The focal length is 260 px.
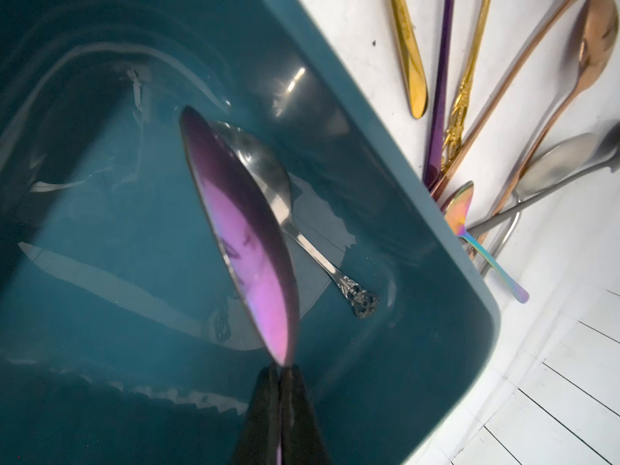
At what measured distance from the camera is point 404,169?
3.00 inches

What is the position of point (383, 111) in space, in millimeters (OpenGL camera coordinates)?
(38, 60, -144)

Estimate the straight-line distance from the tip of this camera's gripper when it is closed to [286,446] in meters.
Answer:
0.035

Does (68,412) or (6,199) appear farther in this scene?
(68,412)

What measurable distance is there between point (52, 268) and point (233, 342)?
3.74 inches

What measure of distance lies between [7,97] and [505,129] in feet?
0.844

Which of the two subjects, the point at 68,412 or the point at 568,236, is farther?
the point at 568,236

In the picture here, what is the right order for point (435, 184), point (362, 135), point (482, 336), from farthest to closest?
point (435, 184) > point (482, 336) > point (362, 135)

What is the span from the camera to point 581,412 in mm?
402

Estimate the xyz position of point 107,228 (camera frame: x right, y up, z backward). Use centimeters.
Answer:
(-8.3, 0.1, -9.7)

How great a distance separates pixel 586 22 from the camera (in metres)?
0.183

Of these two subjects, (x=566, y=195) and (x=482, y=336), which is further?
(x=566, y=195)

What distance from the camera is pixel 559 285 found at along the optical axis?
344 mm

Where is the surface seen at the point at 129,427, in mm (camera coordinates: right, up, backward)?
(-88, -89, -117)

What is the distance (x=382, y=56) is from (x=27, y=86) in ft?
0.466

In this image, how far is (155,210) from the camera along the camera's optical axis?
0.339ft

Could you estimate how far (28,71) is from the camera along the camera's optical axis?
69 millimetres

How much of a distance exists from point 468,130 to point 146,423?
0.244 m

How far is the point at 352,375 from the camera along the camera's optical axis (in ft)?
0.648

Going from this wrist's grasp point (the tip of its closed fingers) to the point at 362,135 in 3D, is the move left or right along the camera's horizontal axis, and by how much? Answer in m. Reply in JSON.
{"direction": "right", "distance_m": 0.024}

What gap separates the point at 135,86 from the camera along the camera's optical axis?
8.5cm

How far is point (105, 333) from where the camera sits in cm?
11.3

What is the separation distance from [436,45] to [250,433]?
0.577 feet

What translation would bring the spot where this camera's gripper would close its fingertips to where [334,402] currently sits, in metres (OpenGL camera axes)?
(0.028, -0.066, -0.100)

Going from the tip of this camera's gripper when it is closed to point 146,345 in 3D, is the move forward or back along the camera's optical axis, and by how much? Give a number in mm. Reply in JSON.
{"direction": "forward", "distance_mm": 31}

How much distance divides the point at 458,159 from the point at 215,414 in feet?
0.713

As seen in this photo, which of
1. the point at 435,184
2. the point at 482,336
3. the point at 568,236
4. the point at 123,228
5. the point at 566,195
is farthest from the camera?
the point at 568,236
